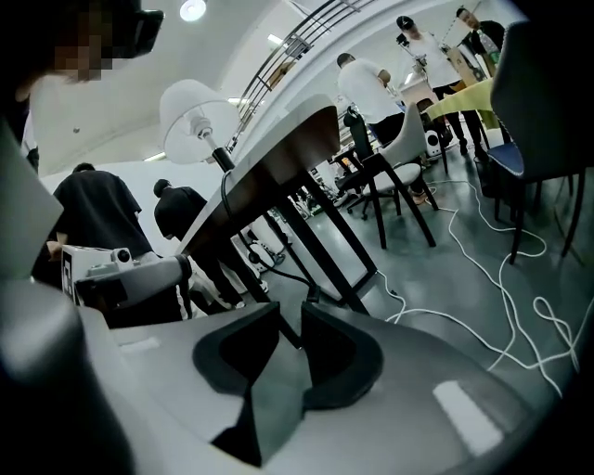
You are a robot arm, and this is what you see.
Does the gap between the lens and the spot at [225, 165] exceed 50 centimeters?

no

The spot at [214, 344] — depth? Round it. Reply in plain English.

About 5 centimeters from the camera.

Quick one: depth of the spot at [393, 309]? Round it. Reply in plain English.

Approximately 57 centimeters.

